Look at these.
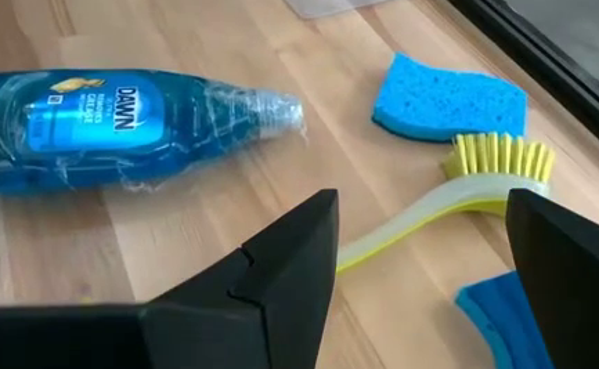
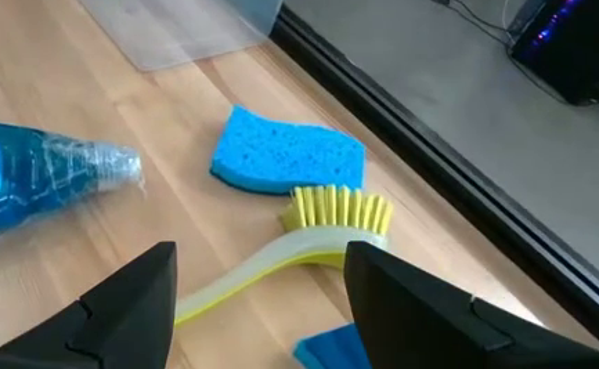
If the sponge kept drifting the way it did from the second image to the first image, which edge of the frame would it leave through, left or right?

Right.

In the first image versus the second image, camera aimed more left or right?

Left.

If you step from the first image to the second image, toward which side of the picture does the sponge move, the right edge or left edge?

Left edge.

